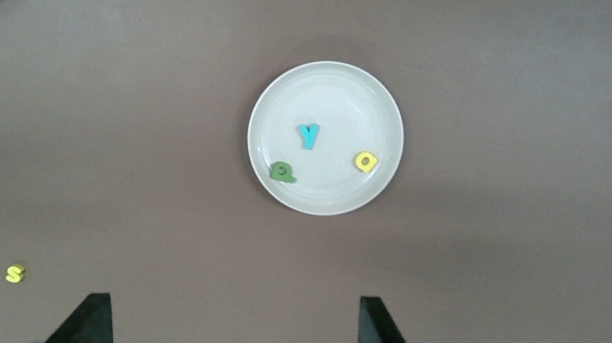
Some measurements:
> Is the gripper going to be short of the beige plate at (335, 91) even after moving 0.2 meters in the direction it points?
yes
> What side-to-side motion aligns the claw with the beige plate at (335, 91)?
right by 0.103 meters
